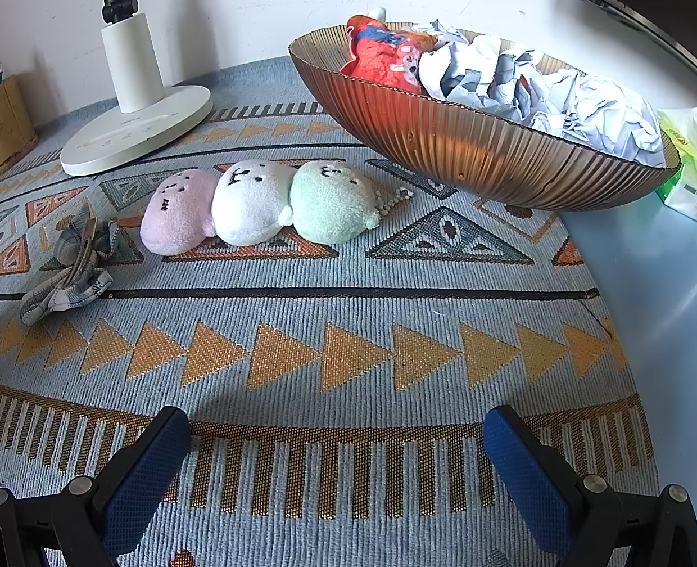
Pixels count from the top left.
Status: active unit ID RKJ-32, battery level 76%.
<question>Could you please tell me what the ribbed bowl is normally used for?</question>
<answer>Holding fruit or small items</answer>
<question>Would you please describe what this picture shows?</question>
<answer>A gripper with blue-padded jaws faces a patterned cloth holding three joined pastel plush toys, a grey fabric hair tie or bow, a white stand base, and a ribbed bowl containing crumpled paper and a red item.</answer>
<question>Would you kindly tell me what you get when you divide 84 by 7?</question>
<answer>Dividing 84 by 7 gives 12.</answer>
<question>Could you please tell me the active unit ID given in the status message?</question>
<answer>RKJ-32</answer>
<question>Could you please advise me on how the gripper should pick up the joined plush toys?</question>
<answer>Close the jaws gently around one of the soft plush bodies and lift slowly, rather than pulling on the beaded chain.</answer>
<question>Could you estimate how far the ribbed amber bowl at (471, 147) is from the camera? Report lengths in inches. Just the number.</question>
<answer>4.9</answer>
